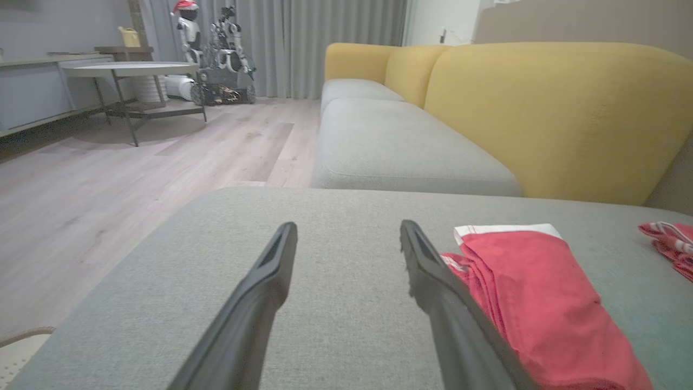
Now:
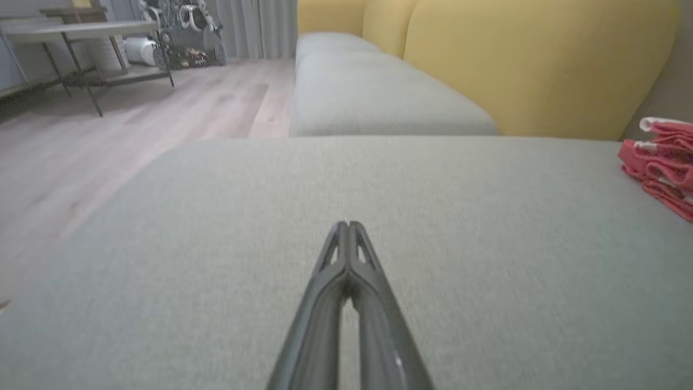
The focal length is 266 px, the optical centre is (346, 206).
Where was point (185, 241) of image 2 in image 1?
[212, 304]
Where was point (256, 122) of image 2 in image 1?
[279, 160]
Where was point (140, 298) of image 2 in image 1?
[164, 366]
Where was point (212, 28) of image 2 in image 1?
[246, 70]
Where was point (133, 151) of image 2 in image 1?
[162, 182]
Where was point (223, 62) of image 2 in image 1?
[253, 100]
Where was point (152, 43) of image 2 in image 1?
[191, 81]
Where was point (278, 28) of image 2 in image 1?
[306, 72]
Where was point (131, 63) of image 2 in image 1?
[169, 97]
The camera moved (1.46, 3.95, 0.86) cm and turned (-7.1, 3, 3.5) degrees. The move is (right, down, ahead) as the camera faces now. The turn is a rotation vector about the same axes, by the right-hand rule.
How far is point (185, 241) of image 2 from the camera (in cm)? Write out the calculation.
In image 1: (212, 304)
Lens distortion: small
Without the rotation = (212, 304) rotated by (7.1, -3, -3.5) degrees = (205, 278)
Disparity in y = 278 - 241 = 37 px
Pixels from centre = 278 - 206 = 72 px
Depth = (focal length * move down - pixels from centre * move ahead) / disparity = (266 * 3.95 - 72 * 0.86) / 37 = (1050.7 - 61.92) / 37 = 988.78 / 37 = 26.7 cm
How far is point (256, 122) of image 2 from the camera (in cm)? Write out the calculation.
In image 1: (279, 160)
Lens distortion: small
Without the rotation = (279, 160) rotated by (7.1, -3, -3.5) degrees = (258, 129)
Disparity in y = 129 - 122 = 7 px, too small to triangulate
Depth by eye: about 150.9 cm
